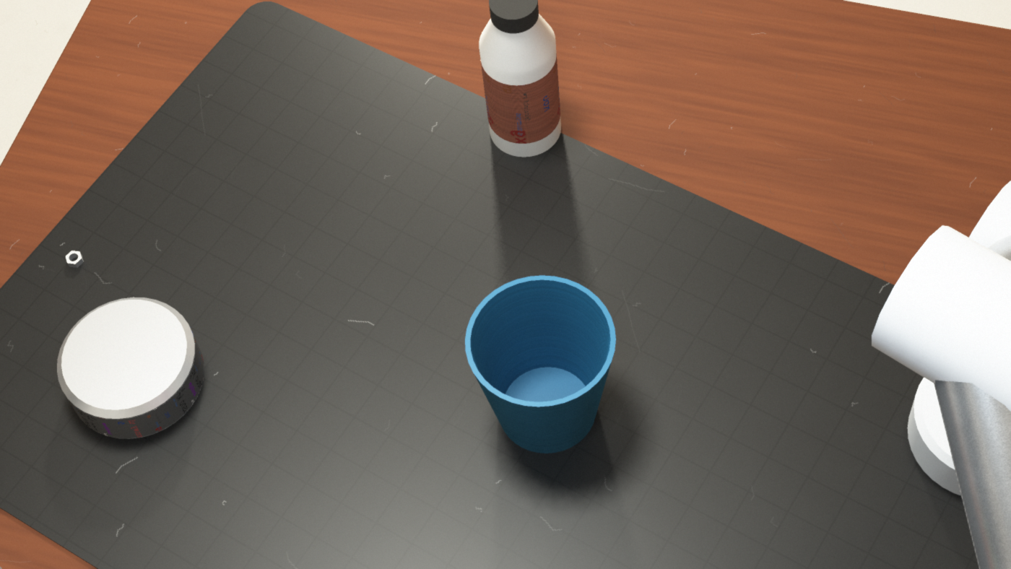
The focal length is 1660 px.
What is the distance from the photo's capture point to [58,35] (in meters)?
2.276

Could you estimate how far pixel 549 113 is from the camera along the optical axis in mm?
1081

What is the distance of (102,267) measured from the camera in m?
1.086

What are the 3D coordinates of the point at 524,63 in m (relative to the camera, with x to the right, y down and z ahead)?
(0.012, -0.137, 1.030)

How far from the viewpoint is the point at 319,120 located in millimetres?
1137

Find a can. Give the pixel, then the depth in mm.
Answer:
[131,367], 1003 mm

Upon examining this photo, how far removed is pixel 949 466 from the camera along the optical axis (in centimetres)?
93.8

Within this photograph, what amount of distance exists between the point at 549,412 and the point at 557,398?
0.084 meters

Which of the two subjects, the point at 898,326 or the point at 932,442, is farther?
the point at 932,442

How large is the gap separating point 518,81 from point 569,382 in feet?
0.630

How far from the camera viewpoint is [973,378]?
710 millimetres

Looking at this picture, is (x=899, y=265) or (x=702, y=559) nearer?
(x=702, y=559)

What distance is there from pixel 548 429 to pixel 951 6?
4.727ft

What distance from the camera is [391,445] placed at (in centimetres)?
100.3

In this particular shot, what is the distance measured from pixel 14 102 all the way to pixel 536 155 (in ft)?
4.300

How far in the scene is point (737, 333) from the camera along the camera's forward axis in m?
1.028

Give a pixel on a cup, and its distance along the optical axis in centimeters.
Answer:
(541, 359), 101.3 centimeters

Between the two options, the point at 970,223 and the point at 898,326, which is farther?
the point at 970,223

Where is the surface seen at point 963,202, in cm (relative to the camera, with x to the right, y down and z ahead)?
(29.6, -5.3, 106.8)
